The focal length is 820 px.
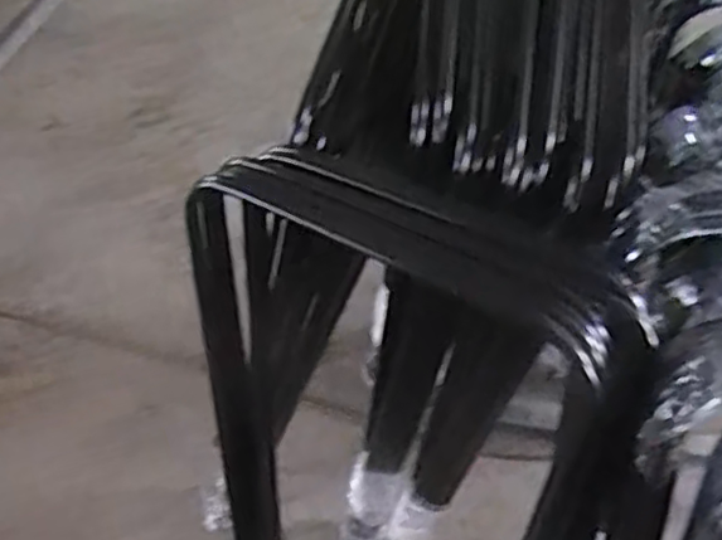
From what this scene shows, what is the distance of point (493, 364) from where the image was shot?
77.3 cm

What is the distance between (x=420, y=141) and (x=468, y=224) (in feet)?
0.29

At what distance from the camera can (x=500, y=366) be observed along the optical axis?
0.77 metres

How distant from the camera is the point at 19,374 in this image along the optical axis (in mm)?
1466

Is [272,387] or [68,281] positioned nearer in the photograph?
[272,387]

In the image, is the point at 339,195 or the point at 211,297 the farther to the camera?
the point at 211,297

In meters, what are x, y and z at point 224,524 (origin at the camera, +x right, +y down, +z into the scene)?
(-0.210, 0.391, 1.274)

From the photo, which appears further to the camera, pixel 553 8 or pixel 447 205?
pixel 553 8

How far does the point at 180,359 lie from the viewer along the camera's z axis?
4.781 ft

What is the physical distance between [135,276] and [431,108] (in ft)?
3.47

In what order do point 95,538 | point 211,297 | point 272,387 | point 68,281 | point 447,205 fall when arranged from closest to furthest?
1. point 447,205
2. point 211,297
3. point 272,387
4. point 95,538
5. point 68,281

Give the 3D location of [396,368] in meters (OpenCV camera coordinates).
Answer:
(0.037, 0.102, 0.861)

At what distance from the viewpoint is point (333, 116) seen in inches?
26.89

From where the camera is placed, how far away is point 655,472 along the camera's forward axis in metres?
0.54

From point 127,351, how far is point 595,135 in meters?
1.08

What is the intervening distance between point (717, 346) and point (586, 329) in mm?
78

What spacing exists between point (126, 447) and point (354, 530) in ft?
1.41

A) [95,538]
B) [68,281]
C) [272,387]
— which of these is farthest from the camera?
[68,281]

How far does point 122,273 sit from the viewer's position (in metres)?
1.58

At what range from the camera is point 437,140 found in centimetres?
63.9

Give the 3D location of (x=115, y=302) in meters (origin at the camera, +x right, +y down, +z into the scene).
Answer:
(-0.453, 0.060, 1.506)

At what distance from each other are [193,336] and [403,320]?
2.551 ft

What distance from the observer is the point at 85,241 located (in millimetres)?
1739
